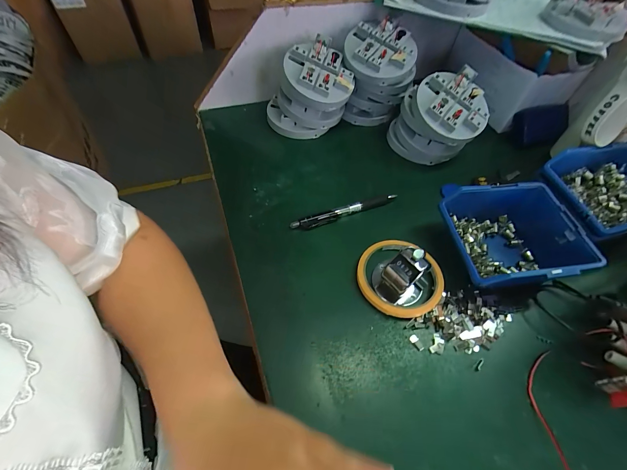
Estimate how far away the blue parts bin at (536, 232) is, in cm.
31.9
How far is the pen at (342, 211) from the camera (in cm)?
36.2
